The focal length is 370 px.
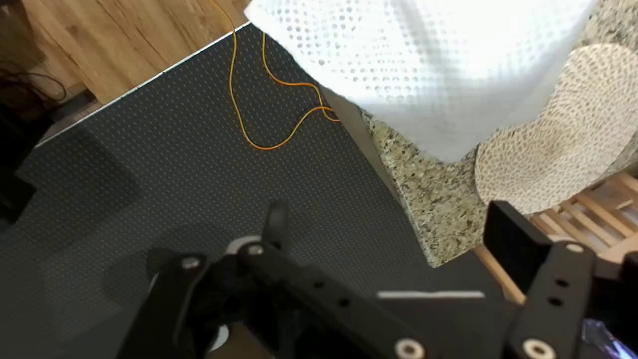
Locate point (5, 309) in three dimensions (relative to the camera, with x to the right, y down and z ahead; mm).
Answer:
(-1480, 605, 1714)

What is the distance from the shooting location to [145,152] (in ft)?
4.882

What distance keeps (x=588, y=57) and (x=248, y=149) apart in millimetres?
1248

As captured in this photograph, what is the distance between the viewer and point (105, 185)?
151.8cm

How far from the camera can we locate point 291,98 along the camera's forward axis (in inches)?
60.31

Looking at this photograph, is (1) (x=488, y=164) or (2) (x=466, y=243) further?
(2) (x=466, y=243)

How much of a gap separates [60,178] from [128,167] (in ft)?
0.846

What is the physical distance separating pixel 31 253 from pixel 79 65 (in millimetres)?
897

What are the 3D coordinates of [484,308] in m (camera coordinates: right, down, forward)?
(0.041, 0.032, 0.092)

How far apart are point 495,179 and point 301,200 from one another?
1170 millimetres

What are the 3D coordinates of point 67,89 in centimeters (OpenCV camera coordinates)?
(-90.4, -32.5, 130.0)

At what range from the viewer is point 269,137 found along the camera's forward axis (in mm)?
1599

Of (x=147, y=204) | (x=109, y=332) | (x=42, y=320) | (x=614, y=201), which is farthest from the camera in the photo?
(x=109, y=332)

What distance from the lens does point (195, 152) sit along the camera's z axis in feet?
5.066

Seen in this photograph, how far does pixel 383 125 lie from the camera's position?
60.8cm

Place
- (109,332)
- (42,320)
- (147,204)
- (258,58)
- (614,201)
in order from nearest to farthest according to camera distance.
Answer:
(614,201), (258,58), (147,204), (42,320), (109,332)

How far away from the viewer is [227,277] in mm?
112

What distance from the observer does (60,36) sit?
1217mm

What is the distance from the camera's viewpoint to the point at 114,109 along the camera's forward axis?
137.6cm

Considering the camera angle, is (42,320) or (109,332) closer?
(42,320)

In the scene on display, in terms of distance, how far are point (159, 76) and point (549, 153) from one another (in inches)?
50.06

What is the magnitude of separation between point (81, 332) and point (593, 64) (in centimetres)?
234.2
